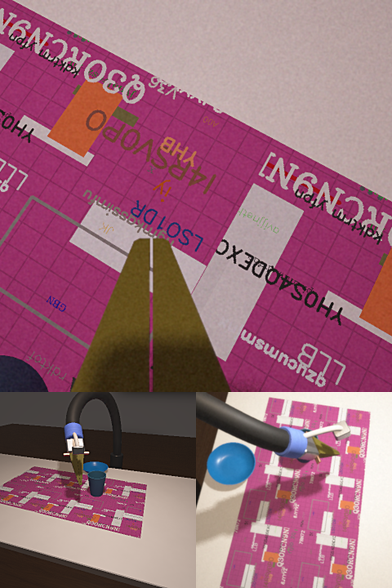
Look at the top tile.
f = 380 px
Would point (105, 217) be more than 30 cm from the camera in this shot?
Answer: No.
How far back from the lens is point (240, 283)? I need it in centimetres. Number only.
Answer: 20.1
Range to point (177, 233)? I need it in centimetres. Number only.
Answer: 20.3
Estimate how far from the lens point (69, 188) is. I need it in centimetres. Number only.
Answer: 20.2
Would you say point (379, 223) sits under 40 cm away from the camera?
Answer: Yes.
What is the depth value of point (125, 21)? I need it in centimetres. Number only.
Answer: 22.9
